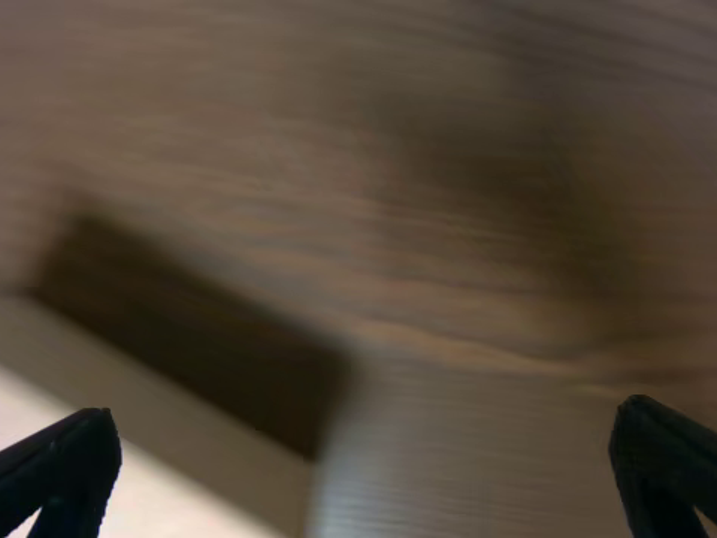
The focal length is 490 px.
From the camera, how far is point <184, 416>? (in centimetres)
Somewhere near 26.2 cm.

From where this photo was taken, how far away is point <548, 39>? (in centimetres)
That's 29.7 cm.

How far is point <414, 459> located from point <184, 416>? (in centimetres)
About 12.9 cm, straight-line.

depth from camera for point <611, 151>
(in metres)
It's about 0.293 m away.

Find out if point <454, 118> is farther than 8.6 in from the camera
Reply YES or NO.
YES

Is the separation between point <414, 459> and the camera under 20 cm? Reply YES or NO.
NO

